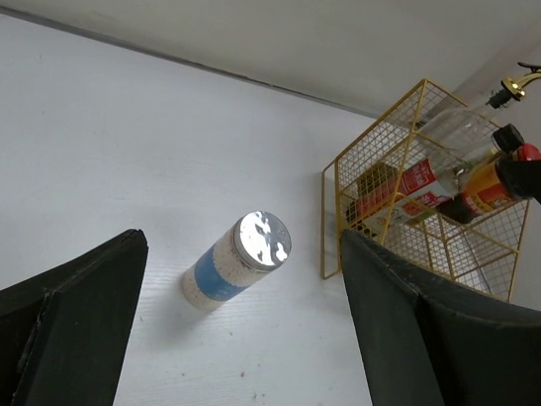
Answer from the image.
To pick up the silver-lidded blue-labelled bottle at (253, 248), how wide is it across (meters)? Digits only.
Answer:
0.052
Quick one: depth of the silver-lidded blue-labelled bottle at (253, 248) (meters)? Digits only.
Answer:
0.349
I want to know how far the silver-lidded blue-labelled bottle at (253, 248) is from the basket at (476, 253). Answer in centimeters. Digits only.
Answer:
69.2
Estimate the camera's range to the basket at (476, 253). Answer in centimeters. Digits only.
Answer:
83.9
